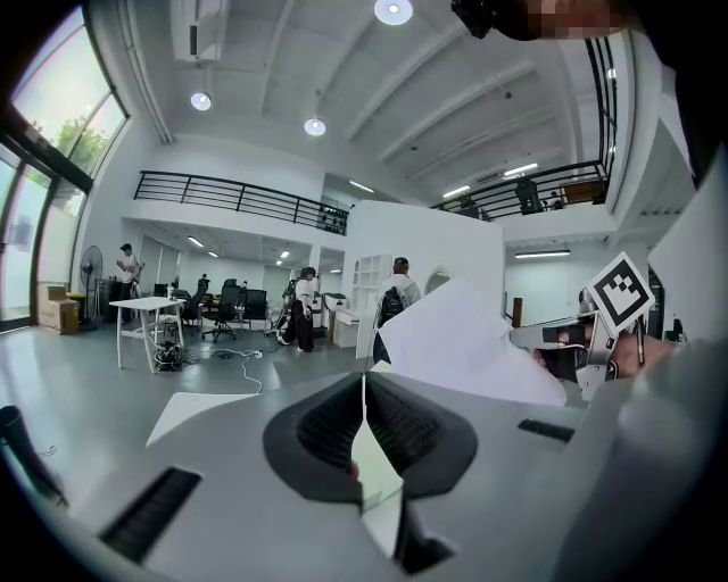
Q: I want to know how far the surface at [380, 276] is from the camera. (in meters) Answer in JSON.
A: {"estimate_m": 3.399}
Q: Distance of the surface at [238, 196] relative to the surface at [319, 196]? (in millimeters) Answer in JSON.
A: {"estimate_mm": 2541}
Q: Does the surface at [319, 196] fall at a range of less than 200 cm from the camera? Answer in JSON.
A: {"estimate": false}
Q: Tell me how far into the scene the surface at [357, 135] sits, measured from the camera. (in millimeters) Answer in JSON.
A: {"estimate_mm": 5397}
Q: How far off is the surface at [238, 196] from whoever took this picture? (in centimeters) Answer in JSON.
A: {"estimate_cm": 387.9}
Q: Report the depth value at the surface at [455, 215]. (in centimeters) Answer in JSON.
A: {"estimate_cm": 240.9}
